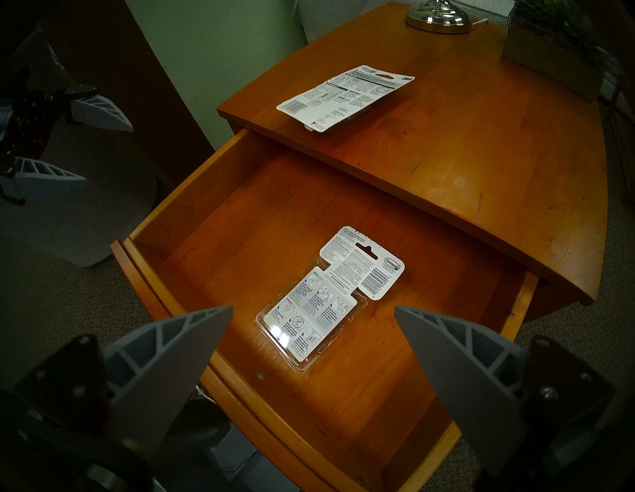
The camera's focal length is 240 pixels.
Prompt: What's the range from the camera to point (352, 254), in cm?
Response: 30.1 cm

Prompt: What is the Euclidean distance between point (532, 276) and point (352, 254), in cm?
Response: 19.3 cm

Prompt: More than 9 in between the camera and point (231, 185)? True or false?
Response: true

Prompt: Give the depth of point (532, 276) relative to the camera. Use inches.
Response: 8.1 in

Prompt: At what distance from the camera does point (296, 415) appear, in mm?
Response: 223 mm

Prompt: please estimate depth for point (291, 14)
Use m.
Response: 0.755 m

